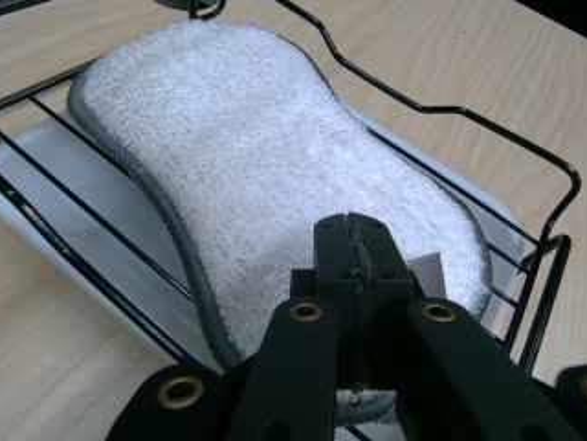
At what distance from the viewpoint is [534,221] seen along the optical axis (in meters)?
0.21

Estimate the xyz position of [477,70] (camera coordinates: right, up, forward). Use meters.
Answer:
(0.136, 0.111, 0.287)

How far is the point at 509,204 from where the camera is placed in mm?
215

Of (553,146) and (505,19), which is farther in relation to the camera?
(505,19)

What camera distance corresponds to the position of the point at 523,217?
21.2cm

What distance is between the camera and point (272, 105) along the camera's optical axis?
0.14m

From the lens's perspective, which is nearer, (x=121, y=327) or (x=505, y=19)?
(x=121, y=327)

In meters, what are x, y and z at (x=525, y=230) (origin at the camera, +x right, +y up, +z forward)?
(0.125, -0.005, 0.207)

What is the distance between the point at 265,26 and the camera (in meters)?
0.27

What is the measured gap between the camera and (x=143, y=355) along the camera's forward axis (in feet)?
0.46

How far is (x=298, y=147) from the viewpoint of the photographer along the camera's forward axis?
132mm

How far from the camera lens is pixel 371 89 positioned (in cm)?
25.0

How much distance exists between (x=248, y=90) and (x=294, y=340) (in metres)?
0.11

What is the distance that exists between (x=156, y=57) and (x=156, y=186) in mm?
57

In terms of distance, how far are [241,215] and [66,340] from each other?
7.9 cm

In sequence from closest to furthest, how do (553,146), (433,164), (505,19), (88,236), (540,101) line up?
1. (88,236)
2. (433,164)
3. (553,146)
4. (540,101)
5. (505,19)

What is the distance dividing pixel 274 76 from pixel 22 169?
0.326 ft

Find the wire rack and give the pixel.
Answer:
[576, 182]
